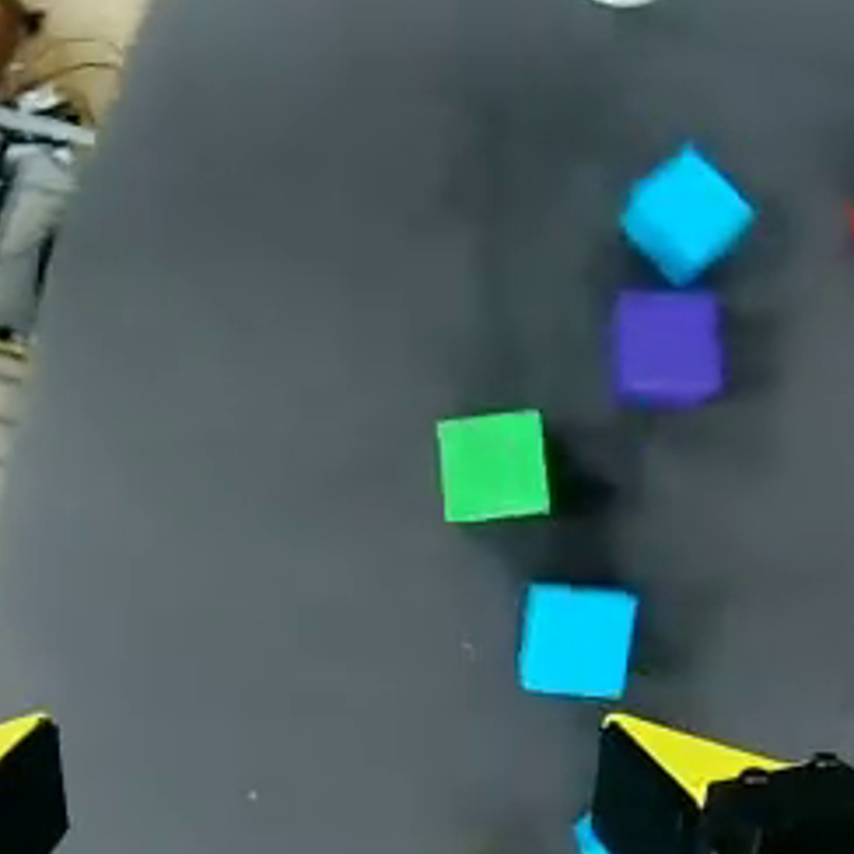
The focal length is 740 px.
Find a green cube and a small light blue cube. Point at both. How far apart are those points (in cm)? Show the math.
Green cube: pixel (491, 456), depth ≈ 21.0 cm
Small light blue cube: pixel (687, 215), depth ≈ 20.7 cm
Offset in the image plane ≈ 10.0 cm
Depth offset = 21.0 - 20.7 = 0.3 cm
Straight-line distance = √(offset in the image plane² + depth offset²) = √(10.0² + 0.3²) = 10.0 cm
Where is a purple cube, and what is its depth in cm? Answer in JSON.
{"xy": [663, 327], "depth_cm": 20.5}
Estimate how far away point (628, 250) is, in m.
0.24
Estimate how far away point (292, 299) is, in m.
0.26
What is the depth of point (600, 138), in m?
0.24
